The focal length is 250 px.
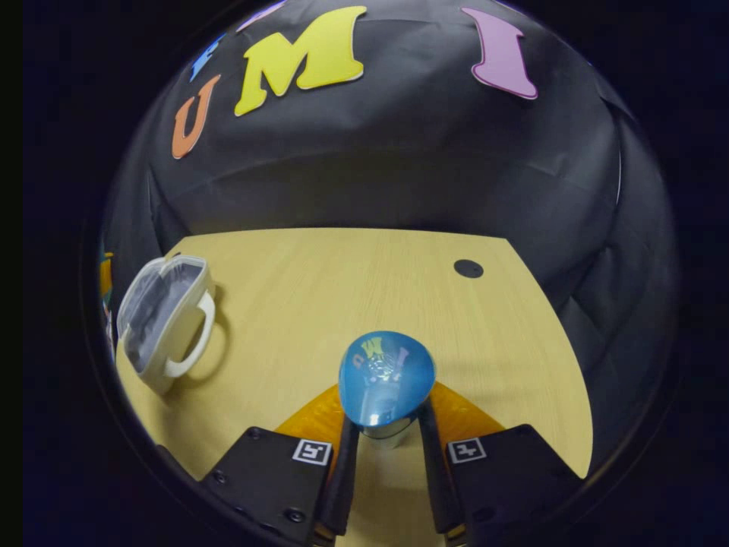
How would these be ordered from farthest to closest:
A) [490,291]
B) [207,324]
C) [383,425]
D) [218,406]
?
[490,291]
[207,324]
[218,406]
[383,425]

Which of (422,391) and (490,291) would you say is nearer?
(422,391)

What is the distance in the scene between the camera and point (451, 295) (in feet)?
1.199

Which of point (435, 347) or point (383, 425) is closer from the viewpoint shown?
point (383, 425)

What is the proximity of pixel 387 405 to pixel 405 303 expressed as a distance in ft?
0.909

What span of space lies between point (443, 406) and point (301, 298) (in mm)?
301

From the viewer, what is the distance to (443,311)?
0.336 metres

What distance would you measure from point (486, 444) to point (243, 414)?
255mm

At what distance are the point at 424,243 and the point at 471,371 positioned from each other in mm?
323

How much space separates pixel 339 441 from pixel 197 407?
0.259 metres

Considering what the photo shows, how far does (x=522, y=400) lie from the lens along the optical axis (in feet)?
0.678

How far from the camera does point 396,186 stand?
525mm

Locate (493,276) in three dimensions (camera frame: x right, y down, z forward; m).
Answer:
(0.229, 0.002, 0.404)

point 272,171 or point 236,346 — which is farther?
point 272,171

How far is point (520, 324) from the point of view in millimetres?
309

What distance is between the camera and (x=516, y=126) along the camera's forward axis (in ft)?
1.234

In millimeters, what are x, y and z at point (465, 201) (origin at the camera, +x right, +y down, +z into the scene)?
(231, -195, 527)

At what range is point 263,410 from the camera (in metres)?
0.214

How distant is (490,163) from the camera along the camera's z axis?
45.1 centimetres

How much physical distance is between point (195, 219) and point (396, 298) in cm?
65.2

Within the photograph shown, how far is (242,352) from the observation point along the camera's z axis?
28.3 cm

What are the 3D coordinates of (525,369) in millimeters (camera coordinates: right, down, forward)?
(202, 132, 242)

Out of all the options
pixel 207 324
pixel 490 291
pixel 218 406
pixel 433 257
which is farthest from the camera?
pixel 433 257
